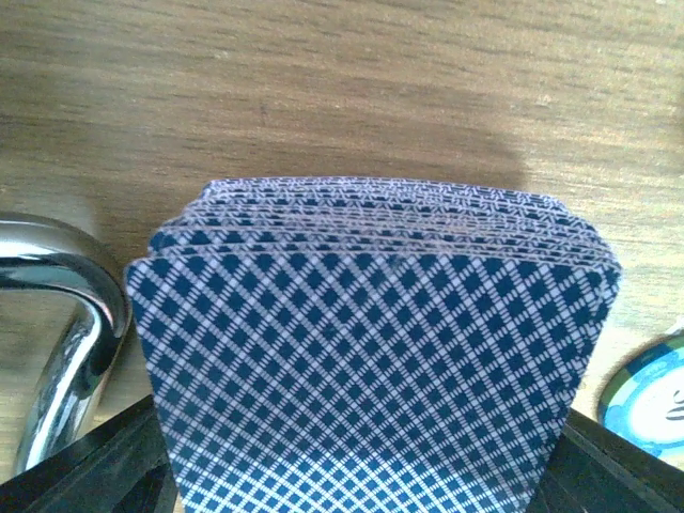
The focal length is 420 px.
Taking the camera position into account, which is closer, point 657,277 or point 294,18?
point 294,18

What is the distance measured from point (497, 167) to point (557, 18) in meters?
0.024

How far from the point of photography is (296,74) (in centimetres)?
6.5

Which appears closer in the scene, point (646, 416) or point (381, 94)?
point (381, 94)

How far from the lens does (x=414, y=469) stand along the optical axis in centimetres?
7.0

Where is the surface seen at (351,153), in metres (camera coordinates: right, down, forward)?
(0.002, -0.018, 0.072)

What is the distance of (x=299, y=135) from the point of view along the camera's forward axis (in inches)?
2.74

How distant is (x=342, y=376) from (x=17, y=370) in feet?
0.243

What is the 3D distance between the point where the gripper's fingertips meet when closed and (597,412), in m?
0.065

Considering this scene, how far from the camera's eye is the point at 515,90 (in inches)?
2.69

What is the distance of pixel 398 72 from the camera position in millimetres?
66

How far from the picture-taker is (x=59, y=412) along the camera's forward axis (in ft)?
0.262

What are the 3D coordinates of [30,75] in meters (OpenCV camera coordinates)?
(-0.047, -0.028, 0.063)

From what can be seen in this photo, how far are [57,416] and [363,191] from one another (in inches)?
2.86

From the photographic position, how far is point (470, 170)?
74 millimetres

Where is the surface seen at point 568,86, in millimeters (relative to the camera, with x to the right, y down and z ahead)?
(38, -29, 68)

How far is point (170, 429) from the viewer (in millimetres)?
65

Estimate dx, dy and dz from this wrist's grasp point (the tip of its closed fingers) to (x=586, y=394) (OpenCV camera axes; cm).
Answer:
(6.0, -0.1, 0.7)

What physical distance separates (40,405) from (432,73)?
0.304 ft

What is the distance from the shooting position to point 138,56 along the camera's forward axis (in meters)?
0.063

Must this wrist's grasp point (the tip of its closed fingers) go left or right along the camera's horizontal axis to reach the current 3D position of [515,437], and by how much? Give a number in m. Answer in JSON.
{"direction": "right", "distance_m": 0.027}

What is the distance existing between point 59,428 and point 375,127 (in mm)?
84

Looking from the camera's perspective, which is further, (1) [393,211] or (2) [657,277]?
(2) [657,277]

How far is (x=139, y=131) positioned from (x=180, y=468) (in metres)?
0.056
